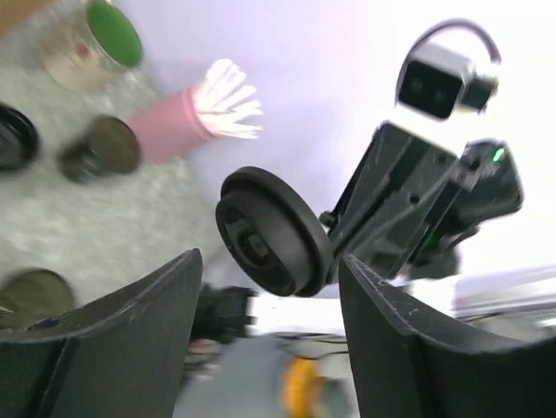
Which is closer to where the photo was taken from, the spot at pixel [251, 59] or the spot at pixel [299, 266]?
spot at pixel [299, 266]
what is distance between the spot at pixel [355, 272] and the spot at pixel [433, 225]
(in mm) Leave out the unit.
174
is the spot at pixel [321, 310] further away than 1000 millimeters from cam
no
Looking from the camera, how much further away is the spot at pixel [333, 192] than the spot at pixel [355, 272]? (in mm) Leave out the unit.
681
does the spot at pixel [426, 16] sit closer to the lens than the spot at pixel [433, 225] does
no
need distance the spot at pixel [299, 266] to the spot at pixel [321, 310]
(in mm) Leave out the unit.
425
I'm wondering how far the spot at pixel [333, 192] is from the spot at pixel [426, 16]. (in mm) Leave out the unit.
368
